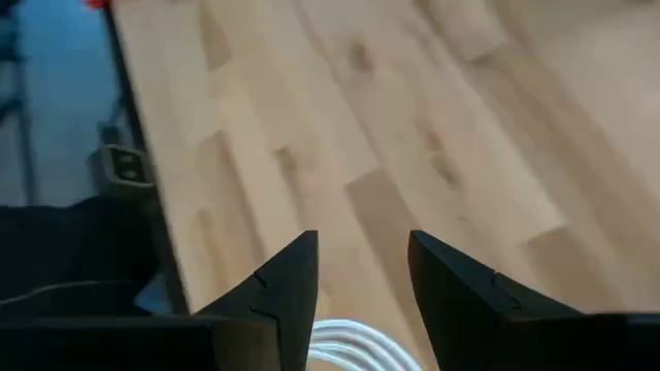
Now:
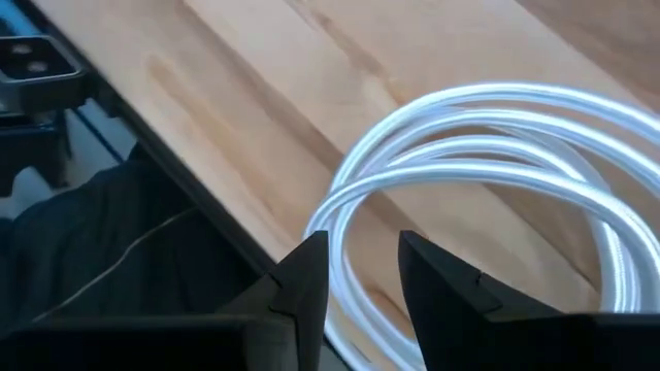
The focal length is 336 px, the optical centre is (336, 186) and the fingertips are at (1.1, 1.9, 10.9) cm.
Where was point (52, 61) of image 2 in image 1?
[138, 172]
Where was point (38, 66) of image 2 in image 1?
[130, 173]
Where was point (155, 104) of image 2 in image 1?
[190, 246]
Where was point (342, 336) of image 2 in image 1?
out of view
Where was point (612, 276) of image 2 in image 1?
out of view
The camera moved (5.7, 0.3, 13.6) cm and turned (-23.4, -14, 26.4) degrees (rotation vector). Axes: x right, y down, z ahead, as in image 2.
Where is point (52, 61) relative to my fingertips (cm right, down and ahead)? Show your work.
Match in image 1: (138, 172)
Lens distortion: small
With the camera's turn undone = (138, 172) rotated by (23.4, 14, -26.4) degrees = (211, 109)
Disparity in x = 211 - 52 = 159 px
Pixels from centre = 211 - 336 = -125 px
Depth = (focal length · move right - pixels from centre · move ahead) / disparity = (336 · 5.7 - (-125) · 13.6) / 159 = (1915.2 - (-1700)) / 159 = 3615.2 / 159 = 22.7 cm
Right of the camera ≈ -19.5 cm
Down from the camera ≈ -8.6 cm
Offset = (right, down, depth) - fingertips = (-19.5, -8.6, 22.7) - (1.1, 1.9, 10.9) = (-20.6, -10.5, 11.8) cm
Between the fingers? no
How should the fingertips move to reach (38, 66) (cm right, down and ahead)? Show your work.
Match in image 1: (130, 173)
Lens distortion: small
With the camera's turn undone = (130, 173) rotated by (23.4, 14, -26.4) degrees = (206, 113)
Disparity in x = 206 - 38 = 168 px
Pixels from centre = 206 - 336 = -130 px
Depth = (focal length · move right - pixels from centre · move ahead) / disparity = (336 · 5.7 - (-130) · 13.6) / 168 = (1915.2 - (-1768)) / 168 = 3683.2 / 168 = 21.9 cm
Right of the camera ≈ -19.7 cm
Down from the camera ≈ -8.0 cm
Offset = (right, down, depth) - fingertips = (-19.7, -8.0, 21.9) - (1.1, 1.9, 10.9) = (-20.8, -9.9, 11.0) cm
Between the fingers? no
